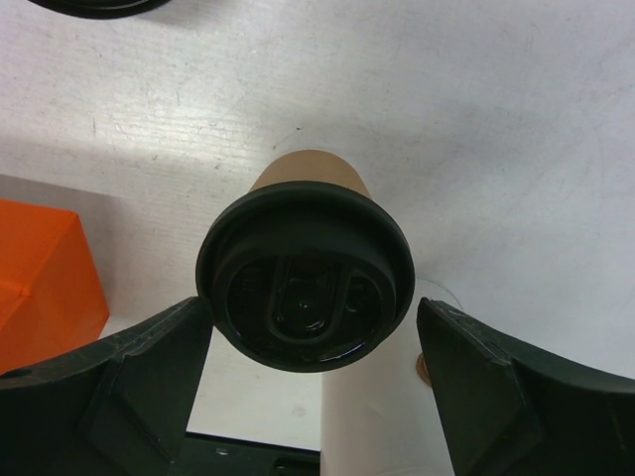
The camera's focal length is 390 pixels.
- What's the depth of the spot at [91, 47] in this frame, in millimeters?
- It's about 197 millimeters away.
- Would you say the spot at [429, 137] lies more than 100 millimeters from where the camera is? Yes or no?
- yes
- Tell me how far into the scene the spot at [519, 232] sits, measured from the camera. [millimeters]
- Roughly 249 millimeters from the viewpoint.
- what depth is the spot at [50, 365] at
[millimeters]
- It's 77 millimeters away.
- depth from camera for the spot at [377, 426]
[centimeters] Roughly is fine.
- It's 18 centimeters away.
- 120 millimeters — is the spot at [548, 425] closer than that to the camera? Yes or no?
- yes
